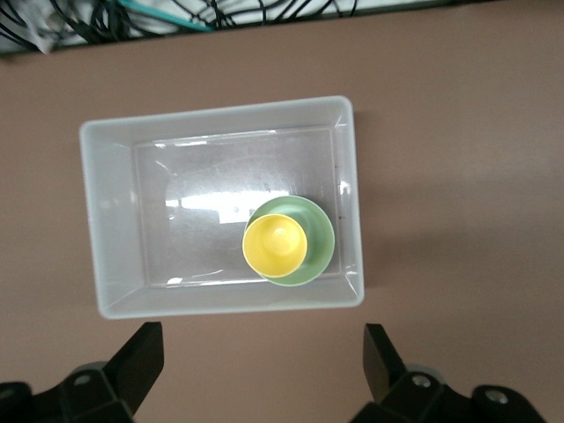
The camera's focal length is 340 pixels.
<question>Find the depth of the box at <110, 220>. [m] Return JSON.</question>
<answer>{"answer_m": 0.450}</answer>
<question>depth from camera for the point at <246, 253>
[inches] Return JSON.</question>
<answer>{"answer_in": 16.1}</answer>
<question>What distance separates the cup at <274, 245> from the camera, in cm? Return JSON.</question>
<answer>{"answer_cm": 42.3}</answer>
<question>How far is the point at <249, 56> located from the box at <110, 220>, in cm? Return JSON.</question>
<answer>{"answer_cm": 29.6}</answer>
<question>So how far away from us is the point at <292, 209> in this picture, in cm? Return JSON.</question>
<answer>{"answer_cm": 45.1}</answer>
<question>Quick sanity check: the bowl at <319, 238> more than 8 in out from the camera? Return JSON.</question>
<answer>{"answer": true}</answer>
